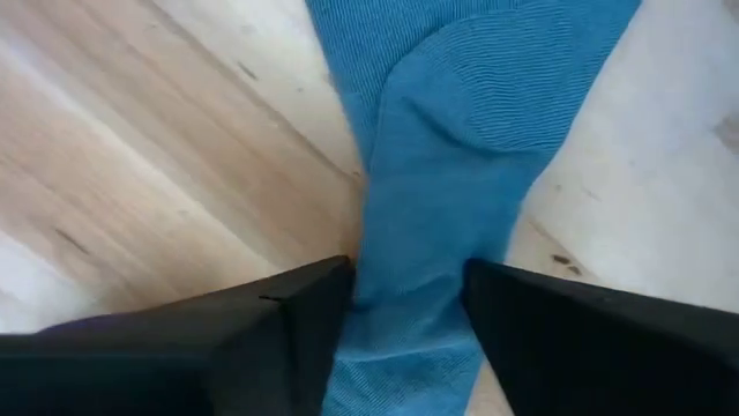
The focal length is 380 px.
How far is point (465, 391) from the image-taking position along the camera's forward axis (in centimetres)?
11.0

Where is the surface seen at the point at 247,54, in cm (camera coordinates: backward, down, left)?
(-9.1, -3.8, 3.0)

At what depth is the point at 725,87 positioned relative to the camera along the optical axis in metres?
0.095

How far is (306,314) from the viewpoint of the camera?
6.5 centimetres

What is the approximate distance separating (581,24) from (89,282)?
0.478 feet

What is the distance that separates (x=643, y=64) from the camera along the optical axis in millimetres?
93

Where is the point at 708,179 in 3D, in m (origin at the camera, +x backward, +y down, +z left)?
(-0.100, -0.008, -0.092)

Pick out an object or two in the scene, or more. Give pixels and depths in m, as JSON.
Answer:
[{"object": "fabric", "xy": [411, 335], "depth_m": 0.102}]

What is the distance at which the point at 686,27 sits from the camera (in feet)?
0.300

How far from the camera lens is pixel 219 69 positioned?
0.299 feet

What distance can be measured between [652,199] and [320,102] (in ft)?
0.307

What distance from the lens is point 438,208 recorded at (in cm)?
9.7

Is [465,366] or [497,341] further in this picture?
[465,366]

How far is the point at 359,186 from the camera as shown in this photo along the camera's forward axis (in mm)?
98

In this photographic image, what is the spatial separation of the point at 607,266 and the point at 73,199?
14.8 centimetres

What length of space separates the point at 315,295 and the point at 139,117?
66mm
